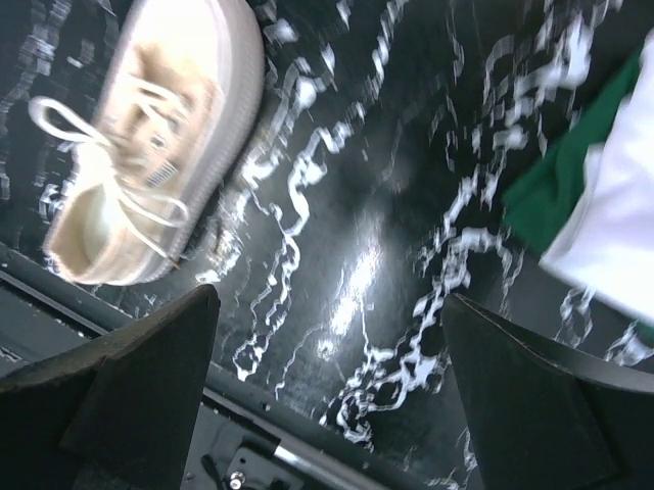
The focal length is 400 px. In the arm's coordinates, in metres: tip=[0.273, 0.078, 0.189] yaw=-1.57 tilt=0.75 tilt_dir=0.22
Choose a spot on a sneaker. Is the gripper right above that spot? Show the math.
Sneaker: pixel (176, 112)
Spot straight below the gripper: (372, 243)
Error right in the picture ≈ -0.132 m
Error up in the picture ≈ 0.096 m
Picture right, in the arm's axes = (cos(yaw), sin(yaw)) = (cos(-1.57), sin(-1.57)) = (0.001, -1.000)
Picture up, in the arm's axes = (-sin(yaw), cos(yaw)) = (1.000, 0.001)
Move = error right × picture right + error up × picture up = -0.132 × (0.001, -1.000) + 0.096 × (1.000, 0.001) = (0.096, 0.132) m
New position = tip + move = (0.273, 0.078) + (0.096, 0.132) = (0.369, 0.210) m
Length of the move = √(0.096² + 0.132²) = 0.163 m
Lined up (within 0.02 m)? 0.163 ≥ 0.02, so no
